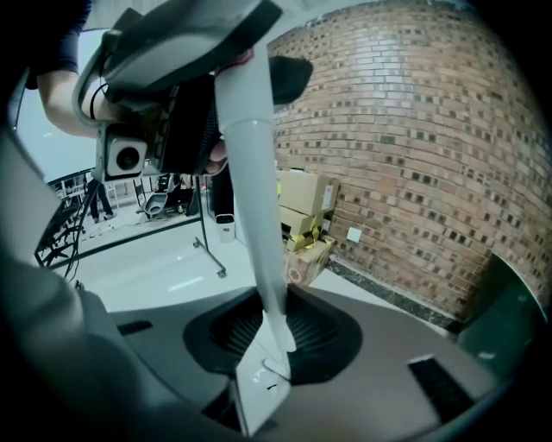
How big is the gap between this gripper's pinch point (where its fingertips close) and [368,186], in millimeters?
937

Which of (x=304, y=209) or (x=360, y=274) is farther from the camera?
(x=360, y=274)

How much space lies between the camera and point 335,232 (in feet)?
3.320

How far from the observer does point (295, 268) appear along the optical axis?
0.802 metres

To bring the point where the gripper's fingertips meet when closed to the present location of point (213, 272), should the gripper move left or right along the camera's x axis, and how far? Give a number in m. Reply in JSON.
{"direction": "left", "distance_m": 0.508}

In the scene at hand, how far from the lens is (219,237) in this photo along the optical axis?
131.8cm

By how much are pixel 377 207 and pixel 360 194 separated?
0.482 ft

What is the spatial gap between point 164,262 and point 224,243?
2.128ft

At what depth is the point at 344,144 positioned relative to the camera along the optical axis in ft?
2.522

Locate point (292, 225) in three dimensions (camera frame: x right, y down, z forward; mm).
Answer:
(103, 35, 751)

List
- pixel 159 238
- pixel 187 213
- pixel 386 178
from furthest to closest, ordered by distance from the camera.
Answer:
1. pixel 187 213
2. pixel 159 238
3. pixel 386 178

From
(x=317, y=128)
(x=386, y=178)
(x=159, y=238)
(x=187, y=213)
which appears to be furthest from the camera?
(x=187, y=213)

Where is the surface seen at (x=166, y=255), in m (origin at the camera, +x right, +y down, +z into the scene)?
(-1.113, 0.371, 1.078)

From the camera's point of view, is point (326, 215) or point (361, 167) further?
point (326, 215)

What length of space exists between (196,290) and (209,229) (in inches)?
34.16

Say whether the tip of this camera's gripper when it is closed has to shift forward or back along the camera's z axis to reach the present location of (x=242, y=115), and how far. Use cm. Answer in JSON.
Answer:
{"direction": "back", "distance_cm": 5.5}

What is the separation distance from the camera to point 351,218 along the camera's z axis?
88.9 cm

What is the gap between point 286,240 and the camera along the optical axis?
0.798 m

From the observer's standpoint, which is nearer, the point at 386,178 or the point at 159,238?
the point at 386,178

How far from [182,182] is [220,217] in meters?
1.370

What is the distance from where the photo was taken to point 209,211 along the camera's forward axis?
191.3 centimetres

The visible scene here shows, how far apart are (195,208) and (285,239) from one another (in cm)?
180.4

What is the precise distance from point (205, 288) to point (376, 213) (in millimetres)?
1335

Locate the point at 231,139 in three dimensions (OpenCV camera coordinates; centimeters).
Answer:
(-2.1, -3.9, 5.6)

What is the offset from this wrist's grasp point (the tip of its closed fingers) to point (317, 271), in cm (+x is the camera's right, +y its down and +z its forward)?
(34.7, 36.0, 86.1)

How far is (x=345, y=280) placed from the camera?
1024 mm

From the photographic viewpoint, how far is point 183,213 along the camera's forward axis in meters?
1.896
